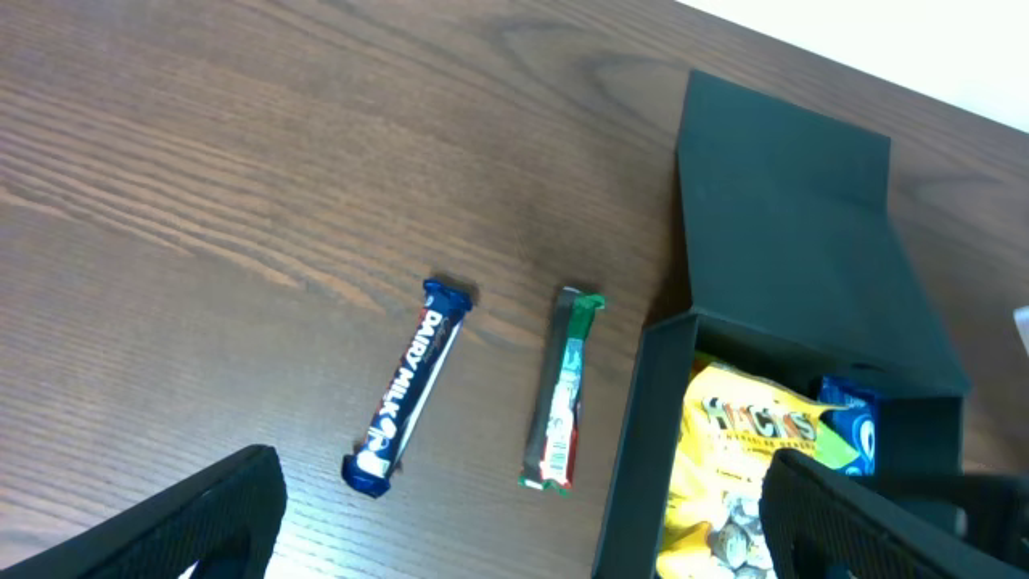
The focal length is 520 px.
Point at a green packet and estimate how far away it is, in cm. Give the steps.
Pixel: (549, 464)
Edge pixels: (544, 487), (580, 291)
Size in pixels = sqrt((580 - 544)^2 + (487 - 291)^2) = 199 px
Real size: about 13.5 cm
Depth = focal length * real size / size in pixels = 520 * 13.5 / 199 = 35.3 cm
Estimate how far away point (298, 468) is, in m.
0.338
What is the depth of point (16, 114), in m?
0.357
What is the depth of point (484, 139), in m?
0.411
